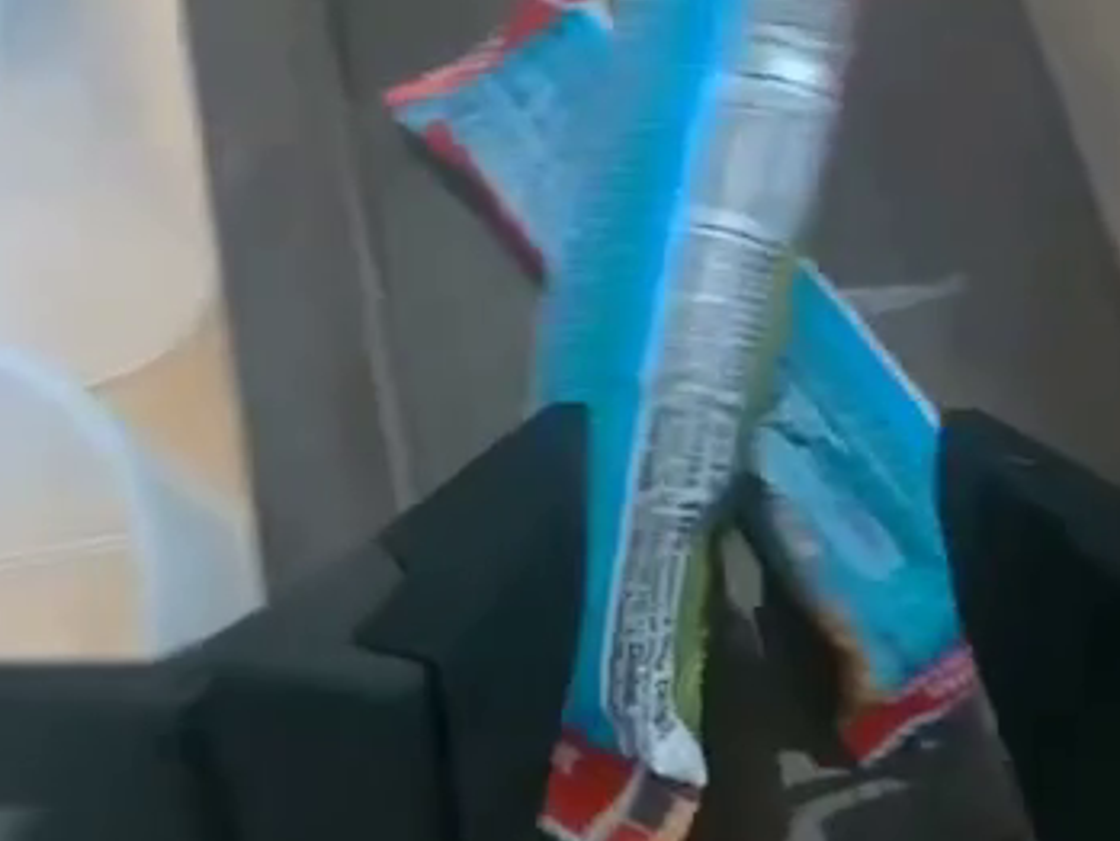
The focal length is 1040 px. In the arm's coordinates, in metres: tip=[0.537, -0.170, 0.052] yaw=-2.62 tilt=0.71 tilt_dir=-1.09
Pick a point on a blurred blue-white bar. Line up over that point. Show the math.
Blurred blue-white bar: at (714, 280)
Spot straight below the gripper: (731, 535)
Error right in the image: about -0.006 m
Error up in the image: about 0.020 m
Image right, in the arm's axes = (cos(yaw), sin(yaw)) = (cos(-2.62), sin(-2.62)) = (-0.867, -0.498)
Image up, in the arm's axes = (-sin(yaw), cos(yaw)) = (0.498, -0.867)
Move = error right * image right + error up * image up = -0.006 * (-0.867, -0.498) + 0.020 * (0.498, -0.867) = (0.015, -0.014) m
Target = tip + move = (0.537, -0.170) + (0.015, -0.014) = (0.552, -0.184) m
Length of the move = sqrt(0.015^2 + (-0.014)^2) = 0.021 m
Lined up before the move (within 0.02 m)? 0.021 >= 0.02, so no
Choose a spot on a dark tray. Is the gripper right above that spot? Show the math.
Dark tray: at (970, 184)
Spot straight below the gripper: (731, 535)
Error right in the image: about 0.044 m
Error up in the image: about 0.062 m
Image right, in the arm's axes = (cos(yaw), sin(yaw)) = (cos(-2.62), sin(-2.62)) = (-0.867, -0.498)
Image up, in the arm's axes = (-sin(yaw), cos(yaw)) = (0.498, -0.867)
Move = error right * image right + error up * image up = 0.044 * (-0.867, -0.498) + 0.062 * (0.498, -0.867) = (-0.007, -0.076) m
Target = tip + move = (0.537, -0.170) + (-0.007, -0.076) = (0.530, -0.246) m
Length of the move = sqrt((-0.007)^2 + (-0.076)^2) = 0.076 m
Lined up (within 0.02 m)? 0.076 >= 0.02, so no
